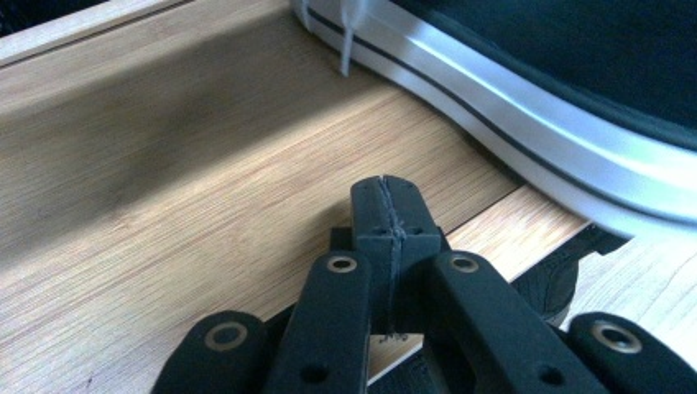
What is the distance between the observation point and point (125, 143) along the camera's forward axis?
0.142 m

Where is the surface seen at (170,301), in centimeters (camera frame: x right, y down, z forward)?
(-5.3, 3.1, 10.6)

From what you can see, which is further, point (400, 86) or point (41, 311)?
point (400, 86)

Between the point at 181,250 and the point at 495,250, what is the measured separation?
9.7cm

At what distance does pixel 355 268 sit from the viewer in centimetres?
6.9

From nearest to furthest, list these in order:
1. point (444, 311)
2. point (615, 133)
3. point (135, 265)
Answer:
point (444, 311)
point (615, 133)
point (135, 265)

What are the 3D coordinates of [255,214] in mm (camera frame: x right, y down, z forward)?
(-31, 6, 120)

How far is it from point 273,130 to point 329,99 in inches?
1.05

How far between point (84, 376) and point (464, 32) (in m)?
0.148

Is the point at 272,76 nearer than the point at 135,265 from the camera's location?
No

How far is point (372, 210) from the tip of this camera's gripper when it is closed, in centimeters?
2.8

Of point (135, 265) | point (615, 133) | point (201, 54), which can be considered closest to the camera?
point (615, 133)

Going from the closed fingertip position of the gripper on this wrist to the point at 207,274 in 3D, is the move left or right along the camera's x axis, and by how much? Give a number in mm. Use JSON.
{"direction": "left", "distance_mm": 53}

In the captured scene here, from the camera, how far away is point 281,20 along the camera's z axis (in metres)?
0.179

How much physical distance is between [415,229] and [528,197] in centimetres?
5.3

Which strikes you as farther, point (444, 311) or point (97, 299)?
point (97, 299)

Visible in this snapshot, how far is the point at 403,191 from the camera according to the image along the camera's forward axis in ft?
0.304

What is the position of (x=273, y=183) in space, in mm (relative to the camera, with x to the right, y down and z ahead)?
(-26, -5, 126)

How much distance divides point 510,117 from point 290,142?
7.7 centimetres

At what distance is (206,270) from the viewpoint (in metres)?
0.110

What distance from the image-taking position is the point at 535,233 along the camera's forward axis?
10.4cm

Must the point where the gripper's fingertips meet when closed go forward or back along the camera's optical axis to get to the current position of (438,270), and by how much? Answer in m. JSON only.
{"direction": "back", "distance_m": 0.044}

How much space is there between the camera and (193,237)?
0.117 meters

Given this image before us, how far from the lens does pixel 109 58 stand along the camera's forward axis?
0.173m

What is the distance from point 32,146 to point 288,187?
111mm

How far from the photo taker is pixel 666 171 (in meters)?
0.087

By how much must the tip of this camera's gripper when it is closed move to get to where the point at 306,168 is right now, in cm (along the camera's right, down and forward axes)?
(-2.5, -1.8, 1.5)
